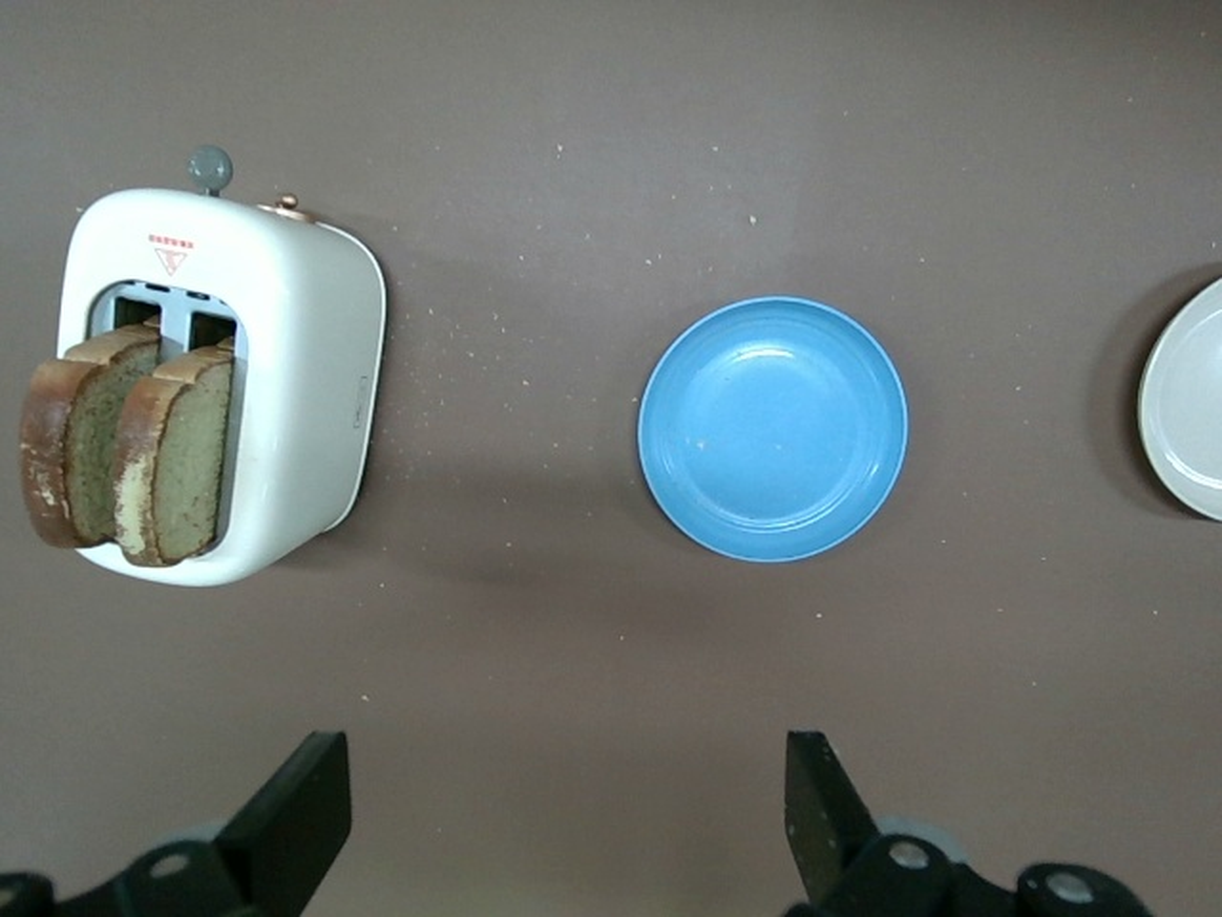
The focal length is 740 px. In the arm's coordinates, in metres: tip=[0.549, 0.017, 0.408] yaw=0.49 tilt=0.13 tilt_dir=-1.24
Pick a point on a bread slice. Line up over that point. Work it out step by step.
Bread slice: at (73, 400)
Going straight down, the gripper lands at: (614, 431)
Gap right in the image ≈ -0.245 m
Gap up in the image ≈ 0.058 m
Image right, in the arm's axes = (cos(yaw), sin(yaw)) = (cos(0.49), sin(0.49)) = (0.882, 0.471)
Image up, in the arm's axes = (-sin(yaw), cos(yaw)) = (-0.471, 0.882)
Move = gap right × image right + gap up × image up = -0.245 × (0.882, 0.471) + 0.058 × (-0.471, 0.882) = (-0.243, -0.064) m
New position = tip + move = (0.549, 0.017) + (-0.243, -0.064) = (0.306, -0.047) m
Distance to move = √((-0.243)² + (-0.064)²) = 0.251 m
Lined up before moving (within 0.02 m)? 0.251 ≥ 0.02, so no
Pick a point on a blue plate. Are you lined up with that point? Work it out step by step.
Blue plate: at (774, 411)
Going straight down, the gripper lands at: (614, 431)
Gap right in the image ≈ 0.121 m
Gap up in the image ≈ 0.014 m
Image right, in the arm's axes = (cos(yaw), sin(yaw)) = (cos(0.49), sin(0.49)) = (0.882, 0.471)
Image up, in the arm's axes = (-sin(yaw), cos(yaw)) = (-0.471, 0.882)
Move = gap right × image right + gap up × image up = 0.121 × (0.882, 0.471) + 0.014 × (-0.471, 0.882) = (0.100, 0.069) m
New position = tip + move = (0.549, 0.017) + (0.100, 0.069) = (0.649, 0.086) m
Distance to move = √(0.100² + 0.069²) = 0.121 m
Lined up (within 0.02 m)? 0.121 ≥ 0.02, so no
